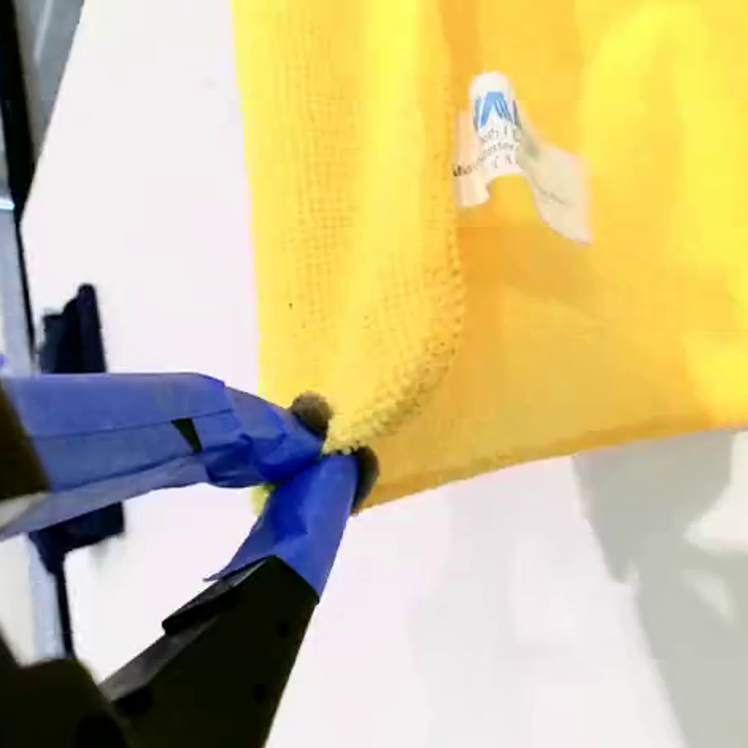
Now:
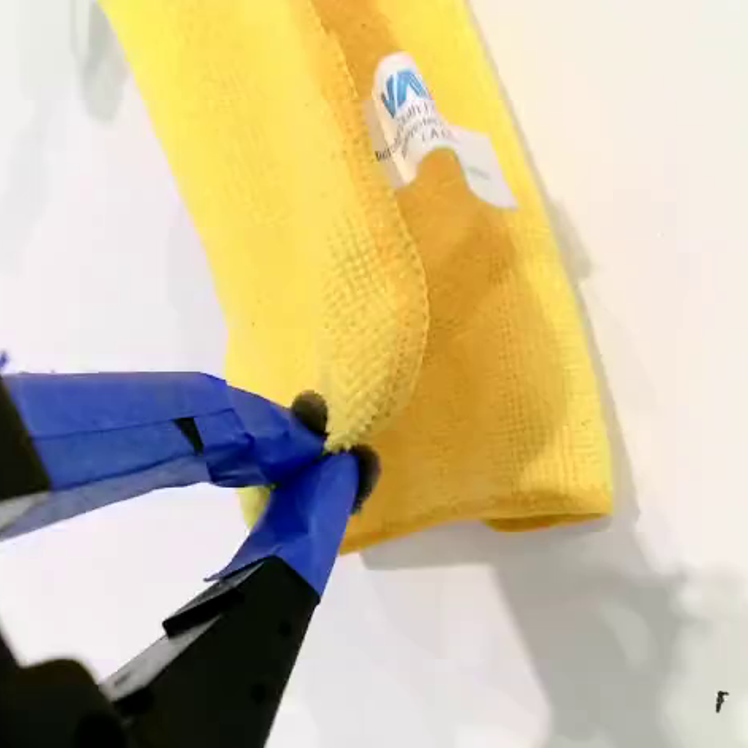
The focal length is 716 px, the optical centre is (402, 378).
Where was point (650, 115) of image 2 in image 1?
out of view
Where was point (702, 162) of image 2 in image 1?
out of view
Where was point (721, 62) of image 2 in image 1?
out of view
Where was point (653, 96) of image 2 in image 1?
out of view
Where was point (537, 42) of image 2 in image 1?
out of view
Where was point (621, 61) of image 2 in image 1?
out of view
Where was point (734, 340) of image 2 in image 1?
out of view
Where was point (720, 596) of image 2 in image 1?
out of view
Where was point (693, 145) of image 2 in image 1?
out of view
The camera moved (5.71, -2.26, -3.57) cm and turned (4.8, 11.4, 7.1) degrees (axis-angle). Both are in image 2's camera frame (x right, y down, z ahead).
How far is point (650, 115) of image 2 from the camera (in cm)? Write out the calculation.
Same point in image 1: out of view, so can't triangulate
Depth by eye ≈ 18.4 cm
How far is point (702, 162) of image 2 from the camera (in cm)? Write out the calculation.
Same point in image 1: out of view, so can't triangulate
Depth by eye ≈ 17.8 cm
